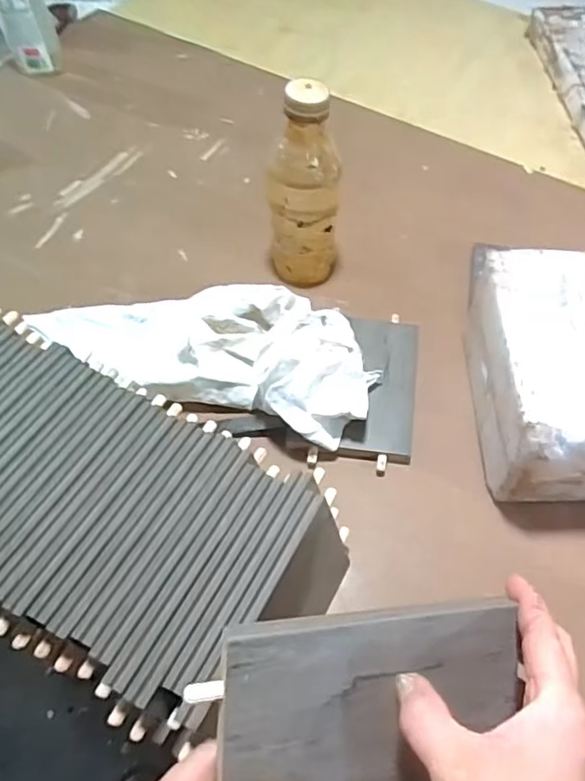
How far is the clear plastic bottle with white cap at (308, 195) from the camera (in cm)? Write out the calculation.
Edge pixels: (302, 77), (302, 287)
Physical size: about 20.7 cm
Size in the image = 287 - 77 = 210 px
Focal length: about 580 px
Depth = focal length * physical size / size in the image = 580 * 20.7 / 210 = 57.2 cm
